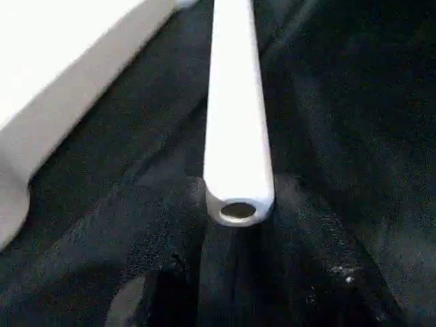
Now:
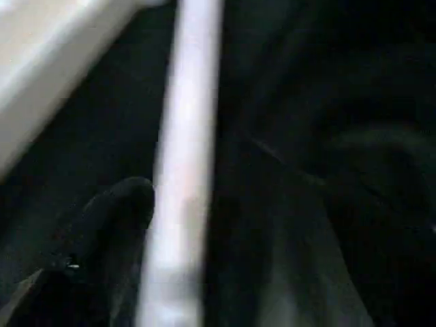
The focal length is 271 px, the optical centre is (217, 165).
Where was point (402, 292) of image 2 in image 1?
out of view
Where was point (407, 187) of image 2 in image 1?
out of view
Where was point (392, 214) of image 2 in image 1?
out of view
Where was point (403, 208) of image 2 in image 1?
out of view
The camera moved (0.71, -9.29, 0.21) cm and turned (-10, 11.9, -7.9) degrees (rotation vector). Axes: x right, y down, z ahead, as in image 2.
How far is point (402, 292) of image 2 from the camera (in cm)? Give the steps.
In image 1: out of view, so can't triangulate
Depth: about 16.6 cm
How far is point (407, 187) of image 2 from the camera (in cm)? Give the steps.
In image 1: out of view, so can't triangulate
Depth: about 21.6 cm
